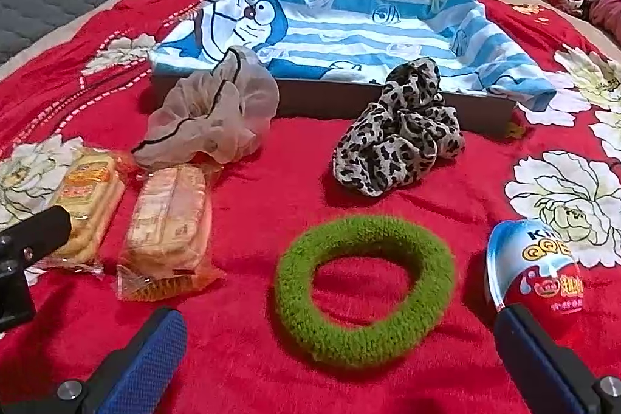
<question>The green scrunchie width? Round it.</question>
<answer>The real width of the green scrunchie is roughly 7 cm.</answer>
<question>please estimate depth for the green scrunchie
Round it.</question>
<answer>The distance between the lens and the green scrunchie is 17 cm.</answer>
